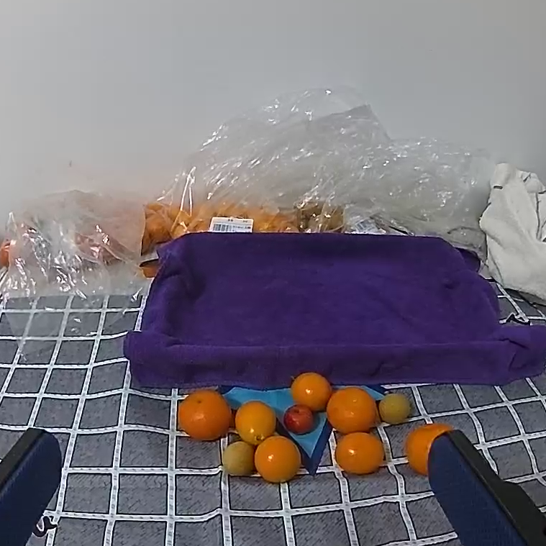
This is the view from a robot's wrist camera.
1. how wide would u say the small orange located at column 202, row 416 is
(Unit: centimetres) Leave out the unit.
4.2
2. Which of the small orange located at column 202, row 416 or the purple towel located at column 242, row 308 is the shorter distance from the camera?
small orange
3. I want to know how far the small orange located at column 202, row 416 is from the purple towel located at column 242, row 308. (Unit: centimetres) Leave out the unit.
16.0
